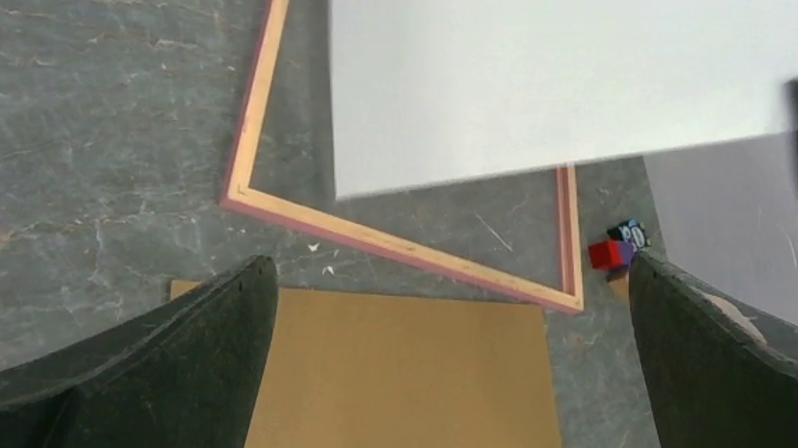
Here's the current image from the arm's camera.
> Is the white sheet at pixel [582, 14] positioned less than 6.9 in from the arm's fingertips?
No.
